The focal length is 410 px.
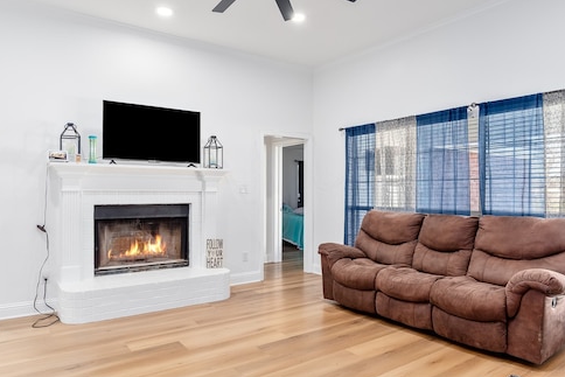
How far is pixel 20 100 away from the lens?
4068mm

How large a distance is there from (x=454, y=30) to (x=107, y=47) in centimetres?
376

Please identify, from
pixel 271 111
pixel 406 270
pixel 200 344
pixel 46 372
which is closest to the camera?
pixel 46 372

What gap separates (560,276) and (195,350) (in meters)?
2.74

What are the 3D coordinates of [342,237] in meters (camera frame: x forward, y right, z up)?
(5.62, 0.84, -0.69)

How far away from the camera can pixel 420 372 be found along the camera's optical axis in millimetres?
2694

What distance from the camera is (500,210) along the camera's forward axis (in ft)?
12.8

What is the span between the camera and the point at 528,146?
146 inches

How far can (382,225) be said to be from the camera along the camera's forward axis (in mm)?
4534

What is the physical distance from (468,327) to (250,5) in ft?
11.6

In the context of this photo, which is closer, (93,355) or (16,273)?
(93,355)

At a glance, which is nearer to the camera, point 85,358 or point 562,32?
point 85,358

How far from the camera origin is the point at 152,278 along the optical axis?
172 inches

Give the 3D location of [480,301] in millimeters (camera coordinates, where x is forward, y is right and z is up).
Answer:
(3002, 1495, -857)

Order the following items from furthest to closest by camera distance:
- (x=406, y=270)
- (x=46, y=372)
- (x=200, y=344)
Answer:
(x=406, y=270) → (x=200, y=344) → (x=46, y=372)

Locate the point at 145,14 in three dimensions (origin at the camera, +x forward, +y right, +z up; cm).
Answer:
(437, -143, 181)

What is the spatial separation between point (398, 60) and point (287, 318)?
333 centimetres

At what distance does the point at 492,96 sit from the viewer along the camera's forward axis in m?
4.05

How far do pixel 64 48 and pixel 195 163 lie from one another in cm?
178

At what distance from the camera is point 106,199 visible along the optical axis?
4.38 metres

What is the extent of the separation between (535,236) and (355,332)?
1.71 meters

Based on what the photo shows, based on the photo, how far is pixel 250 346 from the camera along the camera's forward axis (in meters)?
3.20

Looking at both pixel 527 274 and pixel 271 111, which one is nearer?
pixel 527 274
